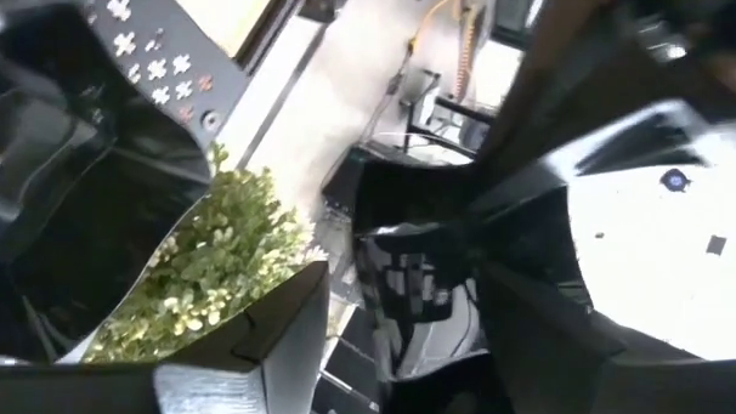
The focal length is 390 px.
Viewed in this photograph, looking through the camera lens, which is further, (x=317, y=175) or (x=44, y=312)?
(x=317, y=175)

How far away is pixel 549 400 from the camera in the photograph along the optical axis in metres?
0.071

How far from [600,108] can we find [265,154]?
201.3 centimetres

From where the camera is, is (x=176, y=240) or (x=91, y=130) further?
(x=176, y=240)

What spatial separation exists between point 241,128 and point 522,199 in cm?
179.8

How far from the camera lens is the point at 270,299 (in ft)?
0.263

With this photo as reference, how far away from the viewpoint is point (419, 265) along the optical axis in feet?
0.382

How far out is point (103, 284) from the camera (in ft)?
0.460

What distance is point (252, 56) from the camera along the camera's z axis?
39.7 centimetres

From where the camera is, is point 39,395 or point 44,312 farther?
point 44,312

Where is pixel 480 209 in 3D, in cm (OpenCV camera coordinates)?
(3.3, 0.1, 11.7)

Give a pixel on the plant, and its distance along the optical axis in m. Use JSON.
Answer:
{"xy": [207, 274], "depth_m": 0.219}

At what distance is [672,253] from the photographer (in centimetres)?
241.6

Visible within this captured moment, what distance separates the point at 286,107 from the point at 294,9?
1651 mm

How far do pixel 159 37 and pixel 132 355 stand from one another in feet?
0.551

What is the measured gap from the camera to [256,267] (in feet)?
0.770

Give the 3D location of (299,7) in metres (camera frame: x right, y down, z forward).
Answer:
(-0.074, -0.217, 0.430)

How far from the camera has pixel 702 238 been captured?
7.443 ft
